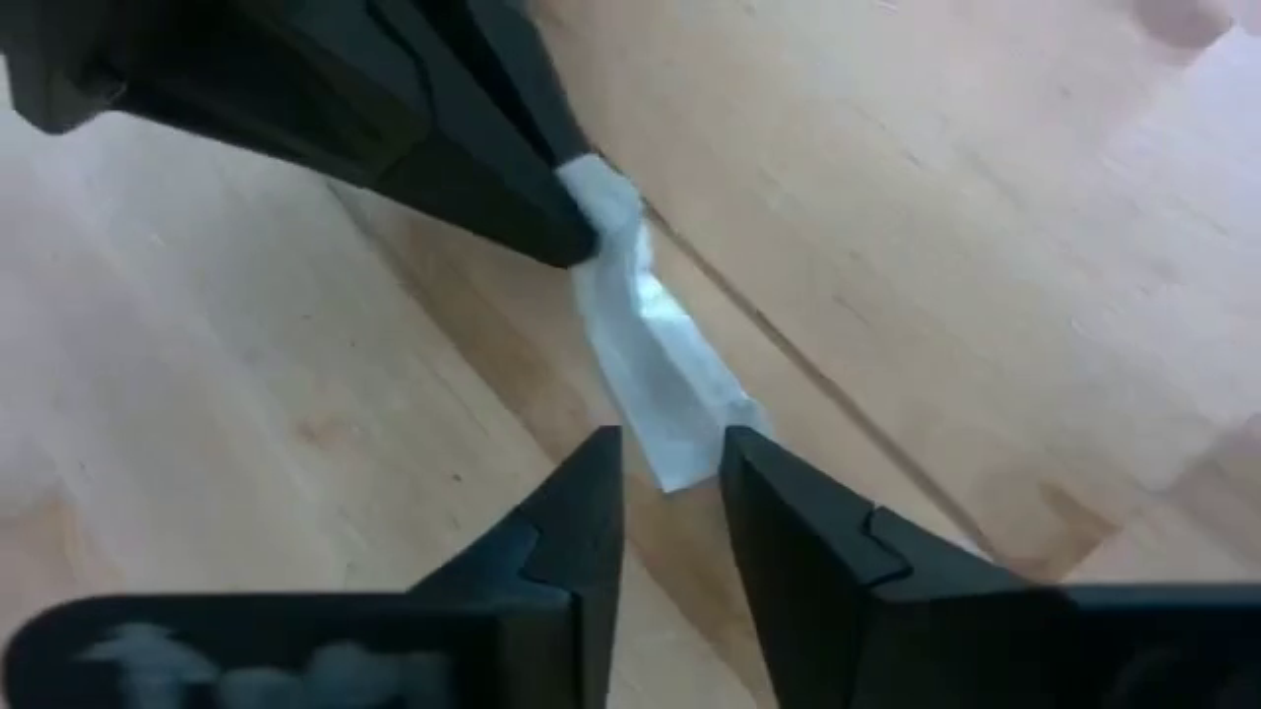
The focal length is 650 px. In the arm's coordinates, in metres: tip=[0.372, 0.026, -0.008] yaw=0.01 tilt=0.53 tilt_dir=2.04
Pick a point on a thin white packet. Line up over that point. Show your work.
Thin white packet: pixel (680, 396)
Going straight down, the gripper lands at: (692, 460)
Error right in the image ≈ -0.002 m
Error up in the image ≈ 0.011 m
Image right, in the arm's axes = (cos(yaw), sin(yaw)) = (cos(0.01), sin(0.01)) = (1.000, 0.010)
Image up, in the arm's axes = (-sin(yaw), cos(yaw)) = (-0.010, 1.000)
Move = error right * image right + error up * image up = -0.002 * (1.000, 0.010) + 0.011 * (-0.010, 1.000) = (-0.002, 0.011) m
New position = tip + move = (0.372, 0.026) + (-0.002, 0.011) = (0.370, 0.037) m
Length of the move = sqrt((-0.002)^2 + 0.011^2) = 0.011 m
Lined up already (within 0.02 m)? 0.011 < 0.02, so yes
